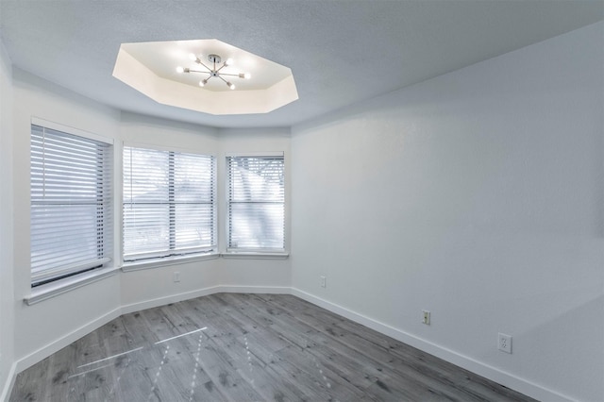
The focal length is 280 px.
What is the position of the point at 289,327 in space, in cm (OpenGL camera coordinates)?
(-14, -139, -303)

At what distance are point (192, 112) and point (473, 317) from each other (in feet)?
11.8

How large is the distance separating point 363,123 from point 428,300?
193cm

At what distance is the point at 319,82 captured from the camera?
2.59 meters

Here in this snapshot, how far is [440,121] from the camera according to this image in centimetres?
247

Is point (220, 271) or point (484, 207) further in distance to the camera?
point (220, 271)

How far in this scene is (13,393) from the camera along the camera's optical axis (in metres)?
2.01

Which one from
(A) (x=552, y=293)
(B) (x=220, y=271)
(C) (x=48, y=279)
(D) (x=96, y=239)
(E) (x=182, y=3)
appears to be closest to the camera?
(E) (x=182, y=3)

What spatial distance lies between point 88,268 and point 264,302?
2.06 metres

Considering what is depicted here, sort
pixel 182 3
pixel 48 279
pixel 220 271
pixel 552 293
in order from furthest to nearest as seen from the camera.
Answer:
pixel 220 271
pixel 48 279
pixel 552 293
pixel 182 3

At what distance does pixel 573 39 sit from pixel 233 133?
363cm

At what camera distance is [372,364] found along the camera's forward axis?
2.35 m

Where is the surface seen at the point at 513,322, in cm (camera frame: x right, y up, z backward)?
(156, -90, -204)

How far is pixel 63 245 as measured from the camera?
2691 millimetres

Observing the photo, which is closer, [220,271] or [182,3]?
[182,3]

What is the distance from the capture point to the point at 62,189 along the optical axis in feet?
8.80

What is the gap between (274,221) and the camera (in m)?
4.13

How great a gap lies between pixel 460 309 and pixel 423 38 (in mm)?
2124

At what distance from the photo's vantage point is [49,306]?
2486mm

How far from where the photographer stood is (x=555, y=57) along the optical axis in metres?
1.87

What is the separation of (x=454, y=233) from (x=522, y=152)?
79cm

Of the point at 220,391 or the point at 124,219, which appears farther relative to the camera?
the point at 124,219

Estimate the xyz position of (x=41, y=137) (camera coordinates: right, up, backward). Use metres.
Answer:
(-2.35, 0.57, -2.50)
